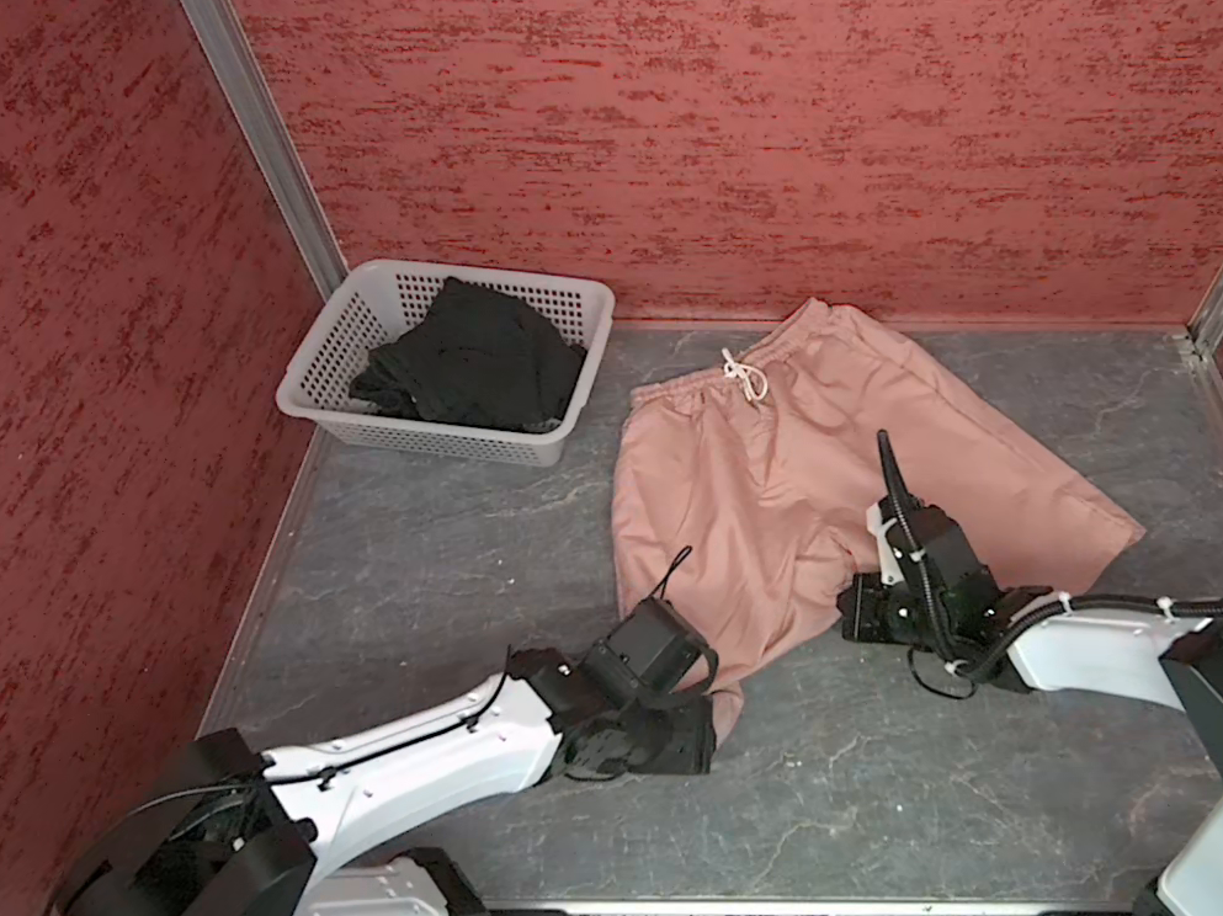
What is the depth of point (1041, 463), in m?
1.08
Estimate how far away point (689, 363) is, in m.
1.20
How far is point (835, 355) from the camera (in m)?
1.19
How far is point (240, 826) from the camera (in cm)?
46.7
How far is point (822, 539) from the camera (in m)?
0.98
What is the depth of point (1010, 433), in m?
1.10
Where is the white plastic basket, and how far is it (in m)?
(367, 304), 1.160 m
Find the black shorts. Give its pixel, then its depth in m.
(451, 363), 1.080 m
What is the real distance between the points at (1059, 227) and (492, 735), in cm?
92.0
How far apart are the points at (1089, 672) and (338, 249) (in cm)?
102.9
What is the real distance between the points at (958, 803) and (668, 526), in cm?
41.1
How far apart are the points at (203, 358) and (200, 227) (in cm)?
13.7
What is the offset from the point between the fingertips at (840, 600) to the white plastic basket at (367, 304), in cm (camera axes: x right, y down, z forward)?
-59.3, -34.1, 20.6
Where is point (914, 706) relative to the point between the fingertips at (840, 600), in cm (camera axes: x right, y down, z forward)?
6.9, 9.7, -5.1
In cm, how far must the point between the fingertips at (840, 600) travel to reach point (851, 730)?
13.4
